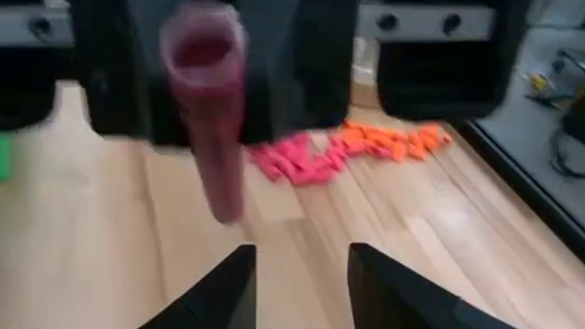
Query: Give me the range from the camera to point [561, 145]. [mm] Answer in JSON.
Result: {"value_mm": 2287}
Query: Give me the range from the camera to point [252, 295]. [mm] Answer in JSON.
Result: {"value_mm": 87}
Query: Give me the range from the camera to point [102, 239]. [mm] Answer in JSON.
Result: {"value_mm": 348}
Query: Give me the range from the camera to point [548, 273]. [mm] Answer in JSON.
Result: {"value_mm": 417}
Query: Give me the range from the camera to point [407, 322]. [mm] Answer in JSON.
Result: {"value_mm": 73}
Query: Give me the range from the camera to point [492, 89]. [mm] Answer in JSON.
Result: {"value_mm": 150}
